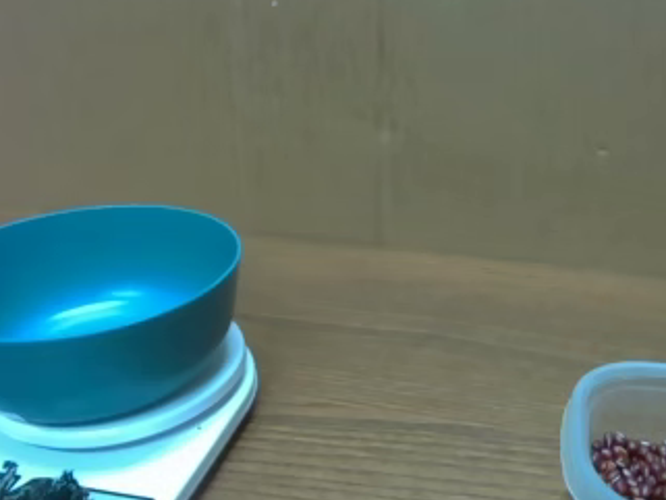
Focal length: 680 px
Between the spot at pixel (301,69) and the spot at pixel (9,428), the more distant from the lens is the spot at pixel (301,69).
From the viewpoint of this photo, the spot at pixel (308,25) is 59.6 centimetres away.
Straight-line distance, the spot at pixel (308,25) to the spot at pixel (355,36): 4.4 centimetres.
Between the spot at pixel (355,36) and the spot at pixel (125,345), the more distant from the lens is the spot at pixel (355,36).
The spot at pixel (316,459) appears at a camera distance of 37.9 centimetres.
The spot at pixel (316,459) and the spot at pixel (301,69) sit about 36.3 centimetres from each other.
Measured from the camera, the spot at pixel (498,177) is 58.5 centimetres away.
